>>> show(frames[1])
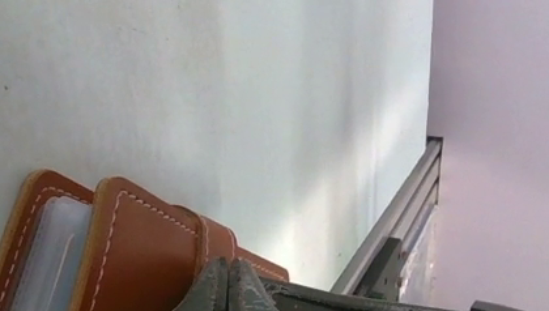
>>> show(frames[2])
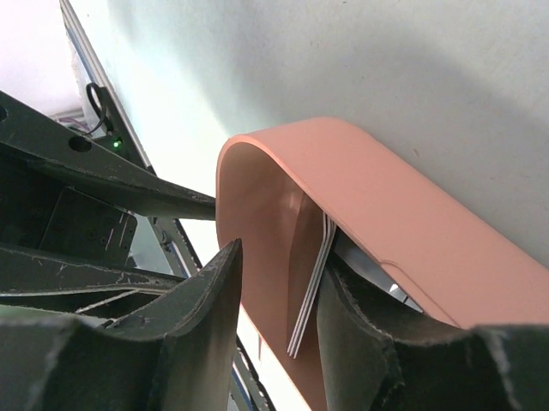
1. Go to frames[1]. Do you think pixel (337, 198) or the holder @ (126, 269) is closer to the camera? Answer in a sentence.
The holder @ (126, 269) sits closer.
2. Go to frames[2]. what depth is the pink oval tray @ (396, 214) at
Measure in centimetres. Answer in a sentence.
The depth is 9.8 cm.
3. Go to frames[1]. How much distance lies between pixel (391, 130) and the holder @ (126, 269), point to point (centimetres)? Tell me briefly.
33.2 cm or so.
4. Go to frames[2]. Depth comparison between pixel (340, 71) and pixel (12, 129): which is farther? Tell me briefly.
Pixel (12, 129).
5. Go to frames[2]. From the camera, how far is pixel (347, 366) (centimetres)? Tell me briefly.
Maybe 7.6 cm.
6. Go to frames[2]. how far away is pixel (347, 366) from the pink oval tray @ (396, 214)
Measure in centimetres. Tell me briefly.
approx 4.2 cm
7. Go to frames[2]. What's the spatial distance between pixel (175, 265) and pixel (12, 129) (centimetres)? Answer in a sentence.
They're about 35.7 cm apart.
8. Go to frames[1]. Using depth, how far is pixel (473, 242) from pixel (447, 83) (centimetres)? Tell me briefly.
approx 18.5 cm
